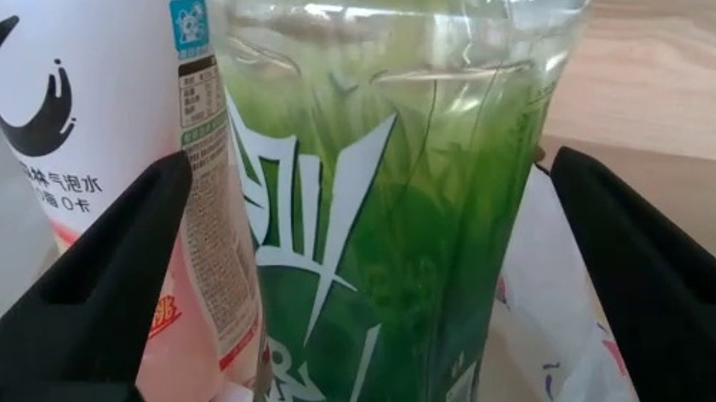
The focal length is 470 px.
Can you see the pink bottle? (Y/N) Y
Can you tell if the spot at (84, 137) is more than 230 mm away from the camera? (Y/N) N
